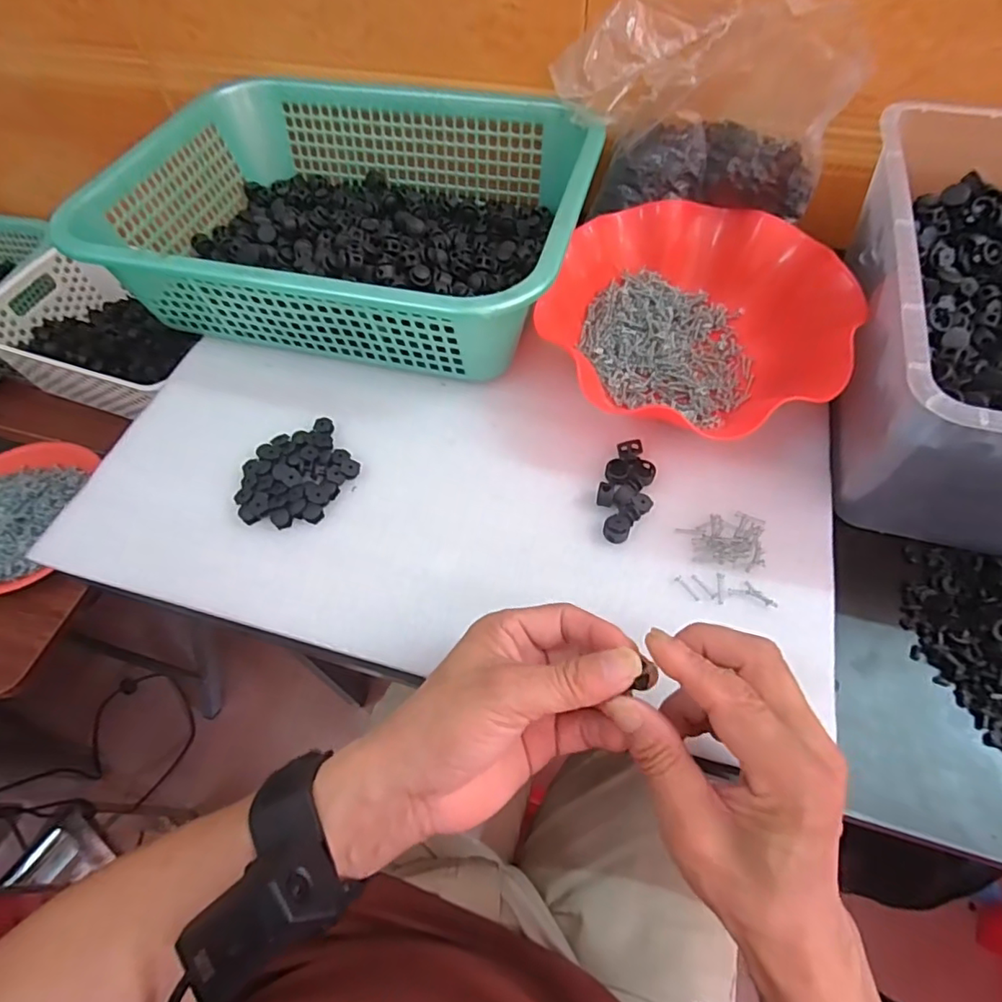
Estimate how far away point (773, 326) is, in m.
0.40
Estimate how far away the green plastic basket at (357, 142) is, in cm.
49.0
